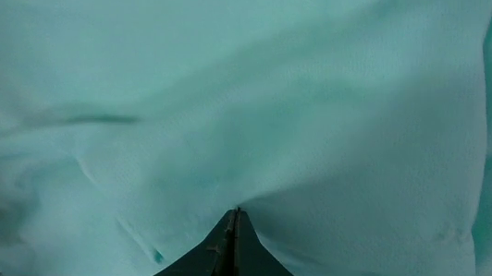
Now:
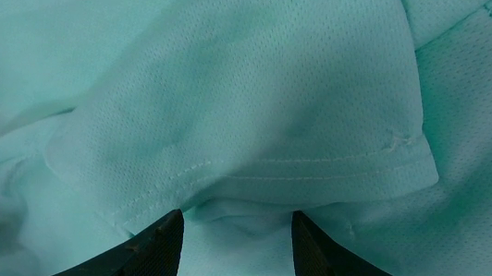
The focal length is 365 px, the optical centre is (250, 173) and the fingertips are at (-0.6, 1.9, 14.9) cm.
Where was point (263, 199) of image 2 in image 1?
[306, 253]
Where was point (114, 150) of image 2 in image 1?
[165, 172]
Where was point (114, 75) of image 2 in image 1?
[182, 103]
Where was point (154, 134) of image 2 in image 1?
[211, 168]
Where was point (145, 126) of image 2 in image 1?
[204, 159]
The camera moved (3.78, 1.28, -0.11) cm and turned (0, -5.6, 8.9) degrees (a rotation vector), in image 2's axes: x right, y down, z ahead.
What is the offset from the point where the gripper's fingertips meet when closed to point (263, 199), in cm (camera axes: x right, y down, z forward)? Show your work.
In image 1: (306, 253)
Lens distortion: small
Corrected for the turn = (306, 253) rotated by (0, 5.6, -8.9) degrees = (355, 242)
Disparity in x = 355 - 263 = 92 px
Pixels from centre = 355 - 250 = 105 px
Depth = (focal length * move right - pixels from centre * move ahead) / disparity = (365 * 3.78 - 105 * (-0.11)) / 92 = (1379.7 - (-11.55)) / 92 = 1391.25 / 92 = 15.1 cm
Right of the camera = (x - centre x) * depth / focal length = (263 - 250) * 15.1 / 365 = 0.5 cm
Down from the camera = (y - centre y) * depth / focal length = (199 - 173) * 15.1 / 365 = 1.1 cm
From the fingertips = (right, down, depth) - fingertips = (0.5, 1.1, 15.1) - (-0.6, 1.9, 14.9) = (1.1, -0.8, 0.2) cm
Between the fingers? maybe
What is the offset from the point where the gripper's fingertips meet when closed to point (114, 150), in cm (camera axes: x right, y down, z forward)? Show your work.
In image 1: (165, 172)
Lens distortion: small
Corrected for the turn = (165, 172) rotated by (0, 5.6, -8.9) degrees = (203, 182)
Disparity in x = 203 - 114 = 89 px
Pixels from centre = 203 - 250 = -47 px
Depth = (focal length * move right - pixels from centre * move ahead) / disparity = (365 * 3.78 - (-47) * (-0.11)) / 89 = (1379.7 - 5.17) / 89 = 1374.53 / 89 = 15.4 cm
Right of the camera = (x - centre x) * depth / focal length = (114 - 250) * 15.4 / 365 = -5.7 cm
Down from the camera = (y - centre y) * depth / focal length = (150 - 173) * 15.4 / 365 = -1.0 cm
From the fingertips = (right, down, depth) - fingertips = (-5.7, -1.0, 15.4) - (-0.6, 1.9, 14.9) = (-5.1, -2.9, 0.5) cm
Between the fingers? no
